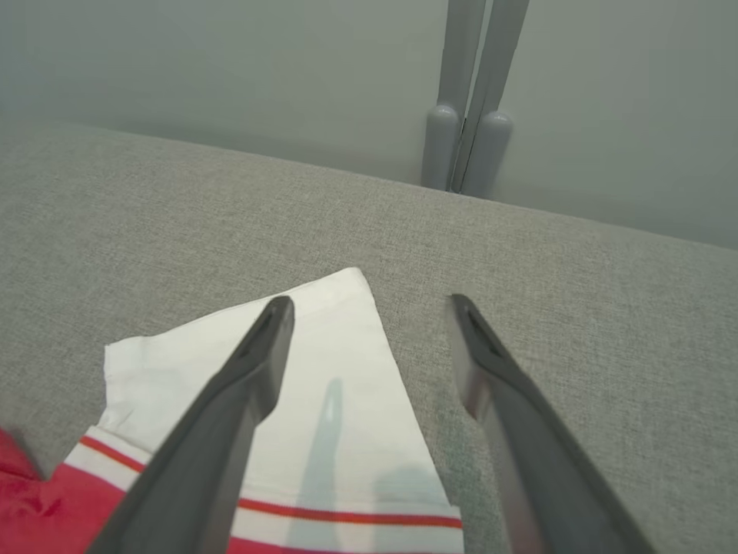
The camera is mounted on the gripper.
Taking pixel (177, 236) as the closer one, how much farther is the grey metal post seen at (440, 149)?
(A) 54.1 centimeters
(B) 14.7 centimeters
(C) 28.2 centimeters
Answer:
C
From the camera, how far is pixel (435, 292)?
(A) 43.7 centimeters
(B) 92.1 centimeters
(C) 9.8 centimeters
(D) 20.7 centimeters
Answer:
D
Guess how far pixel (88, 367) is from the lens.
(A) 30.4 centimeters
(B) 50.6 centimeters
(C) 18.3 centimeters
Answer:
C
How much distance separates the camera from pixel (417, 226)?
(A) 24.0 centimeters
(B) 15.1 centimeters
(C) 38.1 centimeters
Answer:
A
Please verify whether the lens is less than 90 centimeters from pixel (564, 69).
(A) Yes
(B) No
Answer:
A
